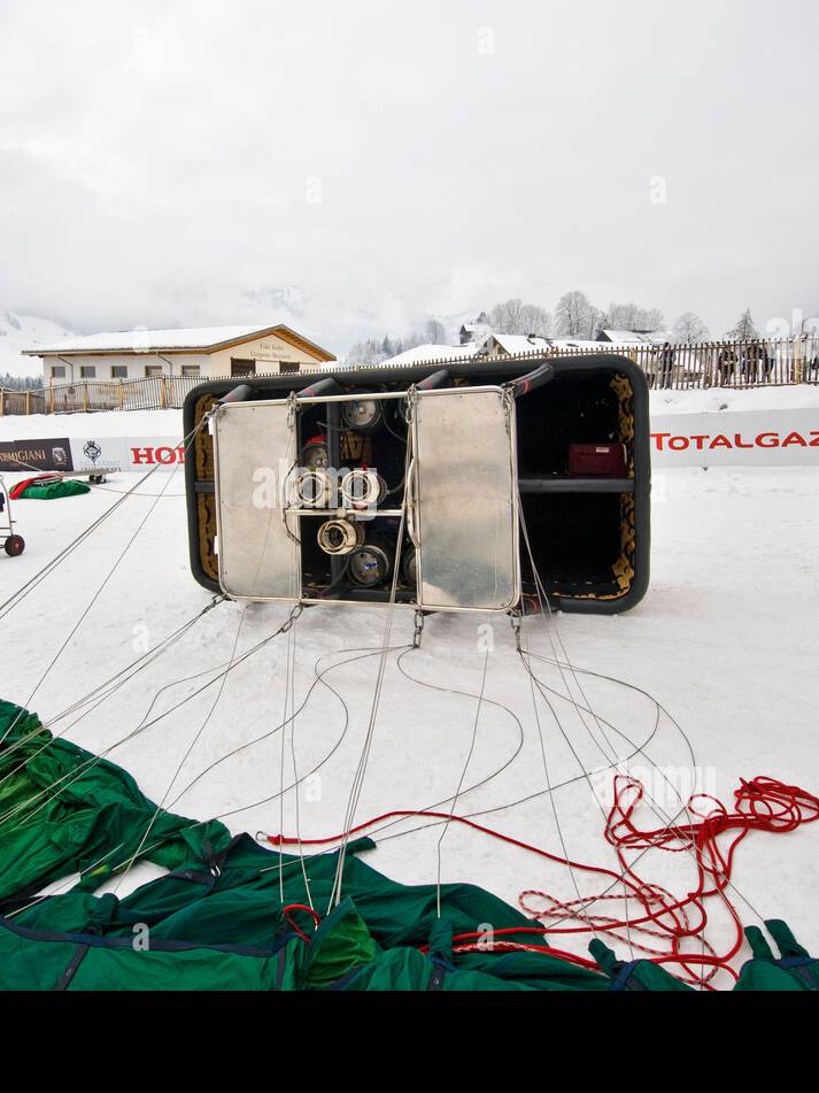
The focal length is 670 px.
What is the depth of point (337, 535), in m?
4.992
